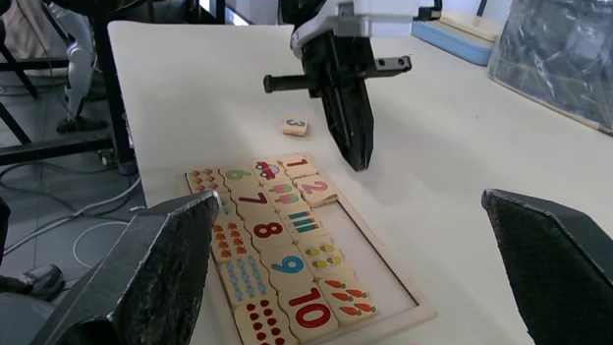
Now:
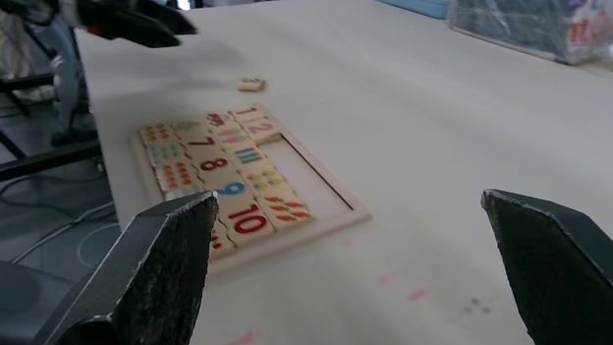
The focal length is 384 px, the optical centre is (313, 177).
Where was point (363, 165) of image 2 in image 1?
[422, 246]
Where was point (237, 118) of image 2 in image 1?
[288, 171]
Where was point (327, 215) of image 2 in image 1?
[392, 310]
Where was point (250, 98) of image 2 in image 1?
[298, 146]
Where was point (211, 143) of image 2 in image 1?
[263, 200]
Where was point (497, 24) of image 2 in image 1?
[542, 83]
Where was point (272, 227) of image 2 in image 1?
[336, 321]
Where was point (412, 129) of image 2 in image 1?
[466, 203]
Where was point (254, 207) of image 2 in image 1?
[316, 293]
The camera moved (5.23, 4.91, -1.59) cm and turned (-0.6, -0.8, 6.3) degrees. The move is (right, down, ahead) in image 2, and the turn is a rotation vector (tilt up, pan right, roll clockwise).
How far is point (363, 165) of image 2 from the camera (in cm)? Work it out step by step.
Same point in image 1: (422, 246)
Lens distortion: small
Without the rotation = (422, 246) rotated by (0.6, 0.8, -6.3) degrees = (434, 229)
Parallax in x = 434 - 363 = 71 px
Pixels from centre = 434 - 313 = 121 px
Depth = (focal length × move right - pixels from centre × move ahead) / parallax = (384 × 5.23 - 121 × (-1.59)) / 71 = (2008.32 - (-192.39)) / 71 = 2200.71 / 71 = 31.0 cm
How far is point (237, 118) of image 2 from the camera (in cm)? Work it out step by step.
Same point in image 1: (288, 171)
Lens distortion: small
Without the rotation = (288, 171) rotated by (0.6, 0.8, -6.3) degrees = (293, 169)
Parallax in x = 293 - 237 = 56 px
Pixels from centre = 293 - 313 = -20 px
Depth = (focal length × move right - pixels from centre × move ahead) / parallax = (384 × 5.23 - (-20) × (-1.59)) / 56 = (2008.32 - 31.8) / 56 = 1976.52 / 56 = 35.3 cm
